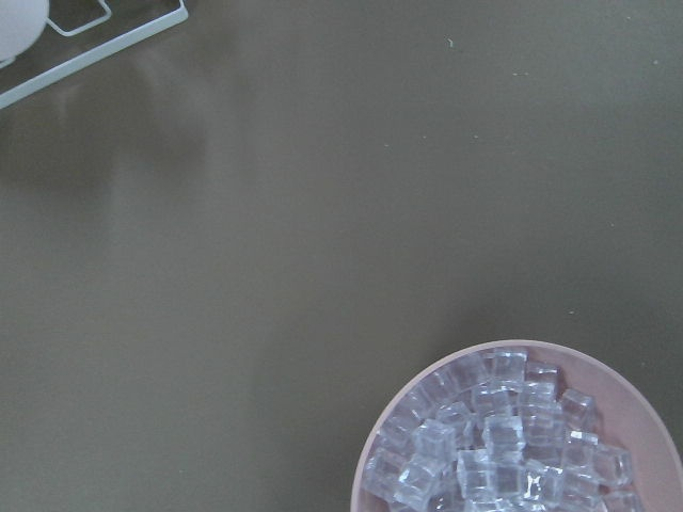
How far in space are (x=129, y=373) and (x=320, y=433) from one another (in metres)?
0.16

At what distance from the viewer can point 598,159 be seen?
0.41 meters

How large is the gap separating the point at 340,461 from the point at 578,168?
0.31 meters

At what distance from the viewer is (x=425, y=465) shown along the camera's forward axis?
12.58 inches

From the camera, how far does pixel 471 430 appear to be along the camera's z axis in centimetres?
32.6

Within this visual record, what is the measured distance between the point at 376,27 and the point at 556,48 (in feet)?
0.51

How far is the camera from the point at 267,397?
39.1cm

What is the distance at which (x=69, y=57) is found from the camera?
1.373 feet

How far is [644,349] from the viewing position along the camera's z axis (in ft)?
1.30

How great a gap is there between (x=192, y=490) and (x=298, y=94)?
0.33m

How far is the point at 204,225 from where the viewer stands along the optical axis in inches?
15.95

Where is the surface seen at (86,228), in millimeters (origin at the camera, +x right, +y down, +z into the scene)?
(-208, -24, 405)

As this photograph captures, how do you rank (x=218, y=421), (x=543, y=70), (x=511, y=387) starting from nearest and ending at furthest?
(x=511, y=387) < (x=218, y=421) < (x=543, y=70)

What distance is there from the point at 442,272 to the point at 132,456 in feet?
0.93

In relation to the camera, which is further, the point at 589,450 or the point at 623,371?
the point at 623,371

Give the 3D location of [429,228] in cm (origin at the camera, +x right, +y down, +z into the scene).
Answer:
(7.1, -2.5, 40.5)

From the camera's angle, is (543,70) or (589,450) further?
(543,70)

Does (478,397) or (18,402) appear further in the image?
(18,402)

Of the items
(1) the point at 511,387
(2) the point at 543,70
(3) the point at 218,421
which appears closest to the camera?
(1) the point at 511,387

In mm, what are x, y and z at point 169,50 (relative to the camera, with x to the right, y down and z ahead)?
(-147, -177, 422)

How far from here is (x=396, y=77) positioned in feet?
1.38

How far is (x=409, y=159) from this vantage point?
41.2 centimetres

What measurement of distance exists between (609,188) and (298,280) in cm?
26.8
